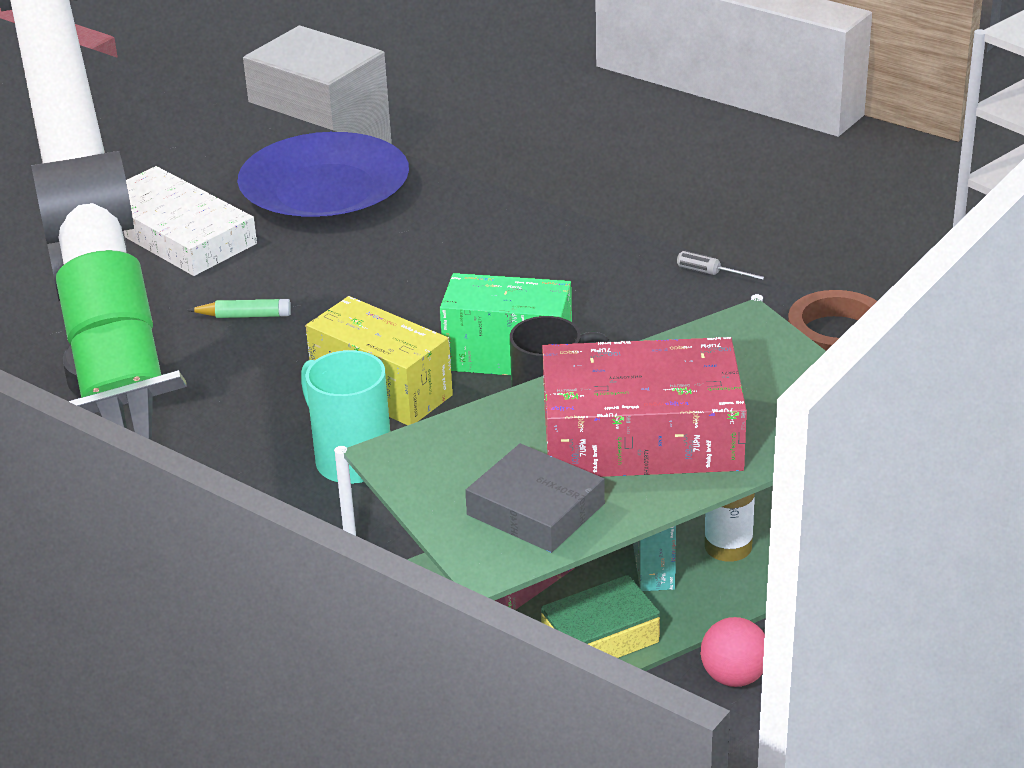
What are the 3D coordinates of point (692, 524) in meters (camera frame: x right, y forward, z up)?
(0.165, 1.795, -0.128)

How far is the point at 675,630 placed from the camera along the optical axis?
1.681 m

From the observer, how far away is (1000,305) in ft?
4.406

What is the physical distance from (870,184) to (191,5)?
1830 mm

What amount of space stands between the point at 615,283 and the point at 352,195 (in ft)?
1.182

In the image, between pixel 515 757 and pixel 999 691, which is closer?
pixel 515 757

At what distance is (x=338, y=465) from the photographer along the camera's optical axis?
166.8 centimetres

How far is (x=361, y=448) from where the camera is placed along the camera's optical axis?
166.4cm

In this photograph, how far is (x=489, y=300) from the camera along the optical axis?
1.979m

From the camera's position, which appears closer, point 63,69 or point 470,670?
point 470,670

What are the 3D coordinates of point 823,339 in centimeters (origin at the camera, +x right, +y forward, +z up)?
(31.6, 199.7, 4.5)

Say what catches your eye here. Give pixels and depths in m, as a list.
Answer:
- screwdriver [706,264]: 2.137 m

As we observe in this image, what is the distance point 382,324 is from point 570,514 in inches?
18.76

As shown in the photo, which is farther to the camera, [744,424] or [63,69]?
[63,69]

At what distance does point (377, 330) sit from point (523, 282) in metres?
0.162

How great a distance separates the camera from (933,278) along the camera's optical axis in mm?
1227

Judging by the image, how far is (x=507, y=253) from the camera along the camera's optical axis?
219.8 cm

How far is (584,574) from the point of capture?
1.744 metres
